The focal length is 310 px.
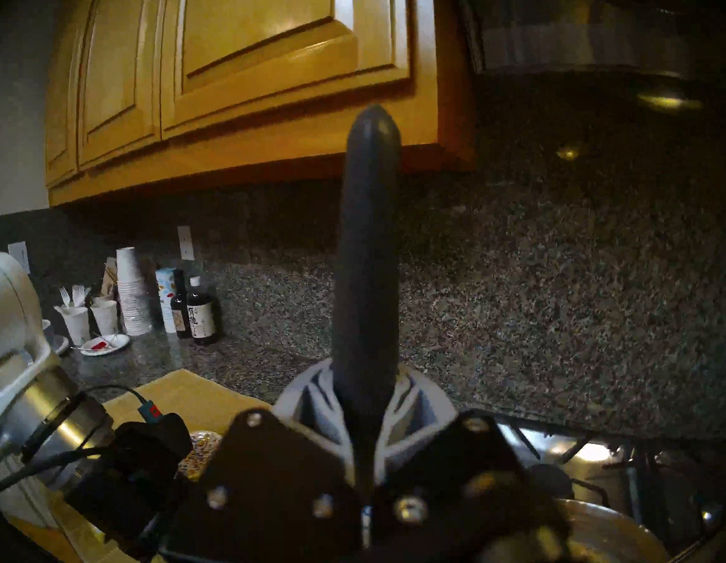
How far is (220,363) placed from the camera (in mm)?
791

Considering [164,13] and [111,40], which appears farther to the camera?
[111,40]

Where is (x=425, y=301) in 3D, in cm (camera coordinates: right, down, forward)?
(12.7, 4.0, 62.2)

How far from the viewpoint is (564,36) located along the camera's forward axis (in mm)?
352

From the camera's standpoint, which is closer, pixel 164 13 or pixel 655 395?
pixel 164 13

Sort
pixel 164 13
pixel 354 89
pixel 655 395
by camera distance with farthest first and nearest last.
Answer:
pixel 655 395 → pixel 164 13 → pixel 354 89

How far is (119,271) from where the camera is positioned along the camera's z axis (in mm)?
913

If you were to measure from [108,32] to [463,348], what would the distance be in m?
1.01

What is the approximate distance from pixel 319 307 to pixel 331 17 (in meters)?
0.59

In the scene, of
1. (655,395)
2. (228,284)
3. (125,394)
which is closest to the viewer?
(655,395)

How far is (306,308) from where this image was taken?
77.4 cm

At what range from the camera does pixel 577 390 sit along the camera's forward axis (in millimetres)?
521

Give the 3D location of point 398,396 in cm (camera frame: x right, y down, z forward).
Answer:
(1.1, 3.5, 9.3)

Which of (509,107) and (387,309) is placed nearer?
(387,309)

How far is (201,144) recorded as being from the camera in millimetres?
428

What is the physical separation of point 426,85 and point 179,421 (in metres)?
0.38

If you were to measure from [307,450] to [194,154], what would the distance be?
503 mm

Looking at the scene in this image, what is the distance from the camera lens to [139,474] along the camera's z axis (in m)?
0.18

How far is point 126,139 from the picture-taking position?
490 mm

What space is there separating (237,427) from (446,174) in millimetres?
558

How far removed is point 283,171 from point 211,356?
23.86 inches

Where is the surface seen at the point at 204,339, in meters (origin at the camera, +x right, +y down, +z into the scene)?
(-0.474, 0.174, 0.889)

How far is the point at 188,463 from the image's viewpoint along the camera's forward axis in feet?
1.45
